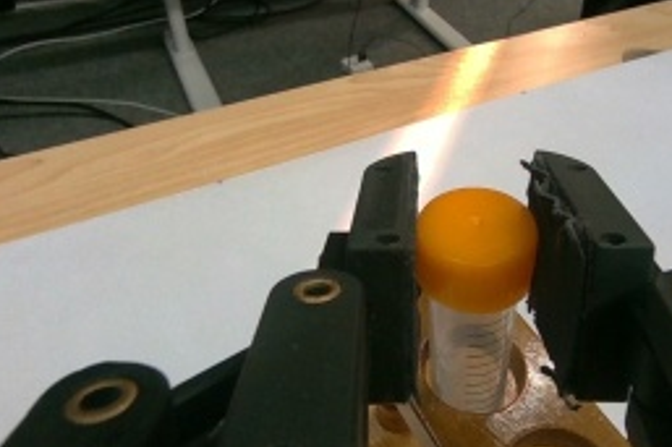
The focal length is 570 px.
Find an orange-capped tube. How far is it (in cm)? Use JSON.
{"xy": [477, 228], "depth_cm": 9.3}
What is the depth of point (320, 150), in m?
0.351
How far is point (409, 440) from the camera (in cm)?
17.6
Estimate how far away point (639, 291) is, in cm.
7.4
